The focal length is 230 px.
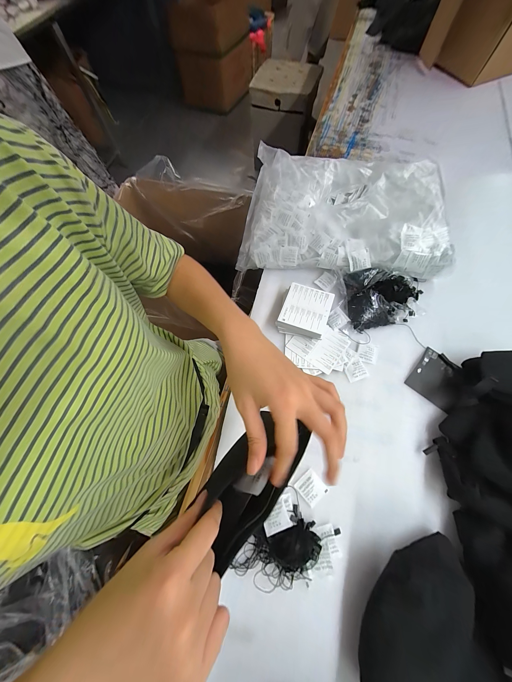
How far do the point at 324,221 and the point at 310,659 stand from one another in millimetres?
714

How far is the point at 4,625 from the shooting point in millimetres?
588

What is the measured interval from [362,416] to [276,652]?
340mm

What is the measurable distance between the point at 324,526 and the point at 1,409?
0.418 m

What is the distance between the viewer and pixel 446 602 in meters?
0.259

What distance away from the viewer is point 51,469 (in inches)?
6.97

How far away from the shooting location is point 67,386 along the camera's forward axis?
7.22 inches

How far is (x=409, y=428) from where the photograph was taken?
0.406m

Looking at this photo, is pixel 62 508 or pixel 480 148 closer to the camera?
pixel 62 508

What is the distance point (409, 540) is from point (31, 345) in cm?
52.2

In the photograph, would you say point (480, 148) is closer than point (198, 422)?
No

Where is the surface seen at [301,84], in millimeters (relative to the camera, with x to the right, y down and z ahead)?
(336, -1902, 1688)

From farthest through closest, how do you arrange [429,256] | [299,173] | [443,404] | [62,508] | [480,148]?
[480,148] → [299,173] → [429,256] → [443,404] → [62,508]

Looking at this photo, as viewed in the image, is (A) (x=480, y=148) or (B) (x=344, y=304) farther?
(A) (x=480, y=148)

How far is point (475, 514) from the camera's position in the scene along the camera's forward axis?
0.334 m

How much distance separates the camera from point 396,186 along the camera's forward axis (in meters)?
0.570

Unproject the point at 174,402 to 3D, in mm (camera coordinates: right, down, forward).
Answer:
(-111, 83, 308)

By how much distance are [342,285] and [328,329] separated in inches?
4.08

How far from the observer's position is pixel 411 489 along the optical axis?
1.205ft

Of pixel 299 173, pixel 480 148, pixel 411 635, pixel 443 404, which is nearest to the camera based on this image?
pixel 411 635

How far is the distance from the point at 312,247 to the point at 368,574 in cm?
57.5

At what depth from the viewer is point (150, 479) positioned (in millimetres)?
288

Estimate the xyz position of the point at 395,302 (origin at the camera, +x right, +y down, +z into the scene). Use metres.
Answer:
(0.289, -0.079, 0.471)
